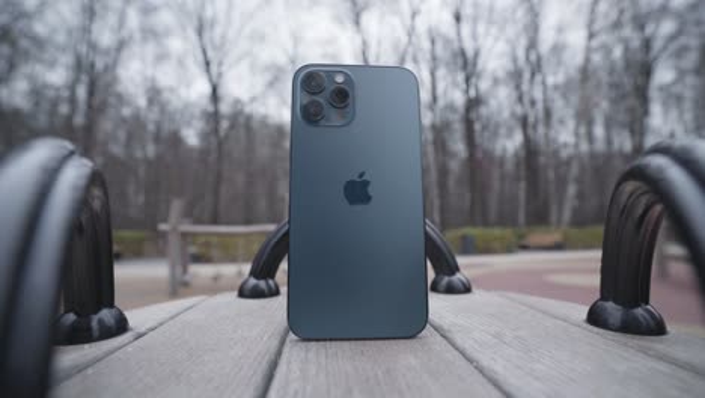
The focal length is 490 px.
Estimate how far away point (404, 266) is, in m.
0.293
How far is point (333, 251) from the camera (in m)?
0.291
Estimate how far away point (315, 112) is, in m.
0.300
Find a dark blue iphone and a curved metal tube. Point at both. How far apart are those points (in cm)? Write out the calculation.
Dark blue iphone: at (357, 204), depth ≈ 29.5 cm
Curved metal tube: at (280, 247), depth ≈ 41.2 cm
Gap in the image plane ≈ 7.4 cm
Depth gap = 41.2 − 29.5 = 11.7 cm
Straight-line distance = √(gap in the image plane² + depth gap²) = √(7.4² + 11.7²) = 13.8 cm
